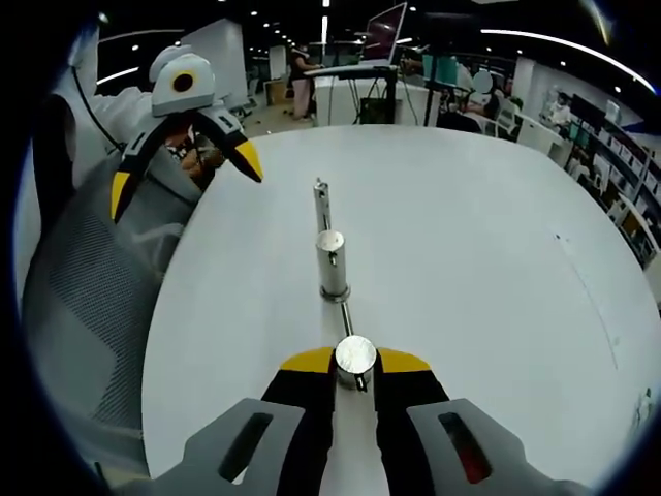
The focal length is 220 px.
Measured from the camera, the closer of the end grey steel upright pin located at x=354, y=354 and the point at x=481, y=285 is the end grey steel upright pin located at x=354, y=354.
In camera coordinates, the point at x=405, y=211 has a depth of 26.7 cm.
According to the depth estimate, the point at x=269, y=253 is 22.3 cm from the camera.
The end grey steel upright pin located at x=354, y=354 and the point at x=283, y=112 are 515.6 cm apart.
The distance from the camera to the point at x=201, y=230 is 25.3 cm.
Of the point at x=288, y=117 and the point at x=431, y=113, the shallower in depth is the point at x=431, y=113.
